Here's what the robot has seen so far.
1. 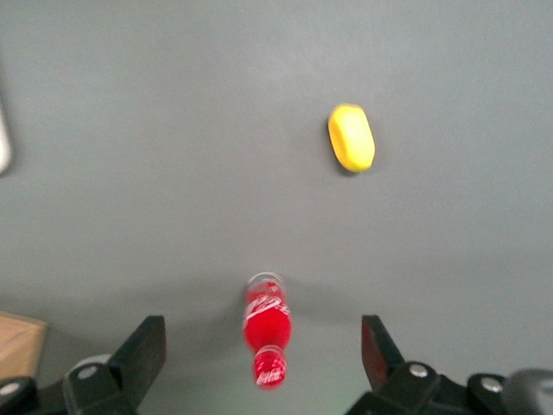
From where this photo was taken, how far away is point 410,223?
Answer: About 472 millimeters.
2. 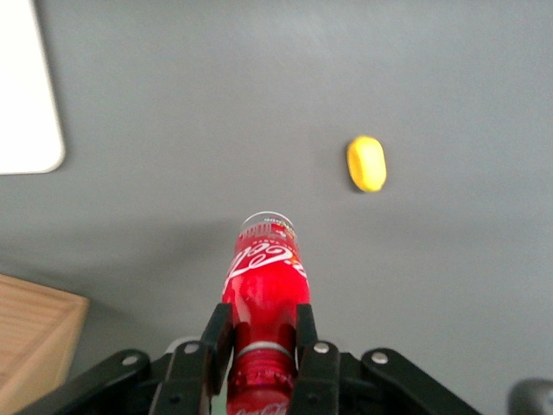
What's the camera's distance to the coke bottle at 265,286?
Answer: About 155 millimeters.
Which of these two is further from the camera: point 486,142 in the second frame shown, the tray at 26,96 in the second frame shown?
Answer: Point 486,142 in the second frame shown.
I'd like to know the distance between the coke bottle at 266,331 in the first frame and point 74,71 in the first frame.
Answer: About 387 millimeters.
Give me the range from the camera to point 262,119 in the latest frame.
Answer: About 481 millimeters.
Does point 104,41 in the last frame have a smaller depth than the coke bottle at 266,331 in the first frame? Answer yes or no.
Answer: No.
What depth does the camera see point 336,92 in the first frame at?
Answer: About 439 millimeters.
